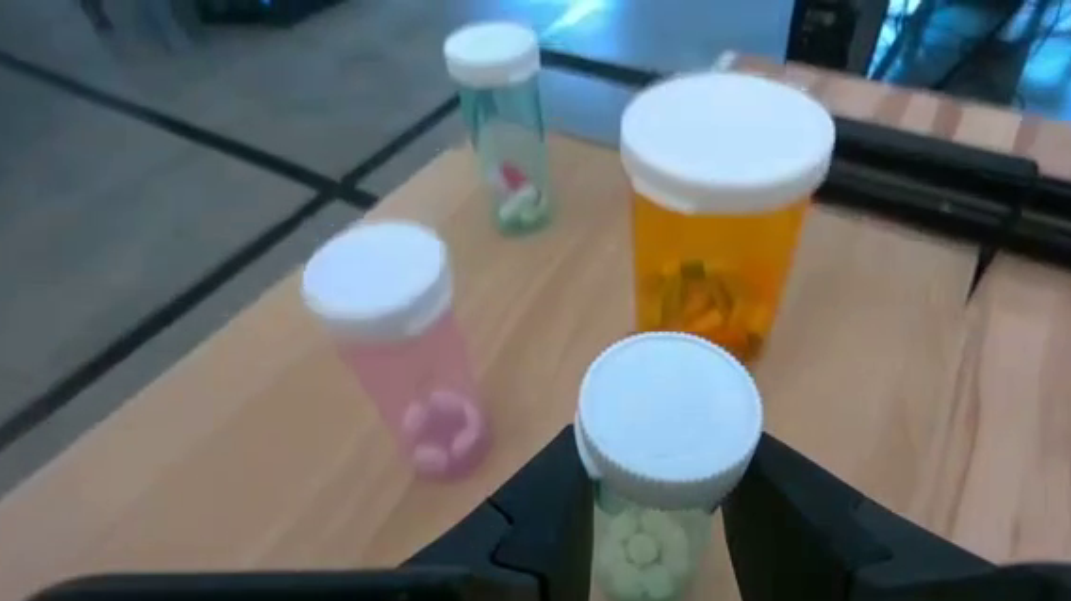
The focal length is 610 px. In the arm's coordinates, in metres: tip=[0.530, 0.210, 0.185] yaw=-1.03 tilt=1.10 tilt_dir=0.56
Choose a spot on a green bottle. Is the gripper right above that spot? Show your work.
Green bottle: pixel (659, 470)
Spot straight below the gripper: (652, 450)
Error right in the image ≈ -0.001 m
Error up in the image ≈ -0.017 m
Image right, in the arm's axes = (cos(yaw), sin(yaw)) = (cos(-1.03), sin(-1.03)) = (0.515, -0.857)
Image up, in the arm's axes = (-sin(yaw), cos(yaw)) = (0.857, 0.515)
Move = error right × image right + error up × image up = -0.001 × (0.515, -0.857) + (-0.017) × (0.857, 0.515) = (-0.015, -0.008) m
New position = tip + move = (0.530, 0.210) + (-0.015, -0.008) = (0.515, 0.202) m
Length of the move = √((-0.015)² + (-0.008)²) = 0.017 m
Lined up (within 0.02 m)? 0.017 < 0.02, so yes
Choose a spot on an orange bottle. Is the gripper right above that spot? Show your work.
Orange bottle: pixel (721, 208)
Spot straight below the gripper: (652, 450)
Error right in the image ≈ 0.015 m
Error up in the image ≈ 0.043 m
Image right, in the arm's axes = (cos(yaw), sin(yaw)) = (cos(-1.03), sin(-1.03)) = (0.515, -0.857)
Image up, in the arm's axes = (-sin(yaw), cos(yaw)) = (0.857, 0.515)
Move = error right × image right + error up × image up = 0.015 × (0.515, -0.857) + 0.043 × (0.857, 0.515) = (0.045, 0.009) m
New position = tip + move = (0.530, 0.210) + (0.045, 0.009) = (0.575, 0.219) m
Length of the move = √(0.045² + 0.009²) = 0.046 m
Lined up (within 0.02 m)? 0.046 ≥ 0.02, so no
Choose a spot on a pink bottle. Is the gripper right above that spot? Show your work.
Pink bottle: pixel (404, 349)
Spot straight below the gripper: (652, 450)
Error right in the image ≈ -0.046 m
Error up in the image ≈ 0.016 m
Image right, in the arm's axes = (cos(yaw), sin(yaw)) = (cos(-1.03), sin(-1.03)) = (0.515, -0.857)
Image up, in the arm's axes = (-sin(yaw), cos(yaw)) = (0.857, 0.515)
Move = error right × image right + error up × image up = -0.046 × (0.515, -0.857) + 0.016 × (0.857, 0.515) = (-0.010, 0.048) m
New position = tip + move = (0.530, 0.210) + (-0.010, 0.048) = (0.520, 0.258) m
Length of the move = √((-0.010)² + 0.048²) = 0.049 m
Lined up (within 0.02 m)? 0.049 ≥ 0.02, so no
